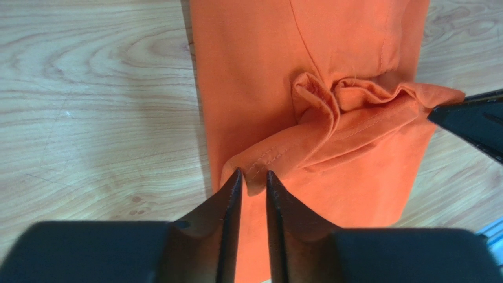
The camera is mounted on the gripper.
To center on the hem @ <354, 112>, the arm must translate right.
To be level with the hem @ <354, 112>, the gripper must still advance 2.8 in.
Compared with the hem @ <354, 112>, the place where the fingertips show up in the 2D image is lower.
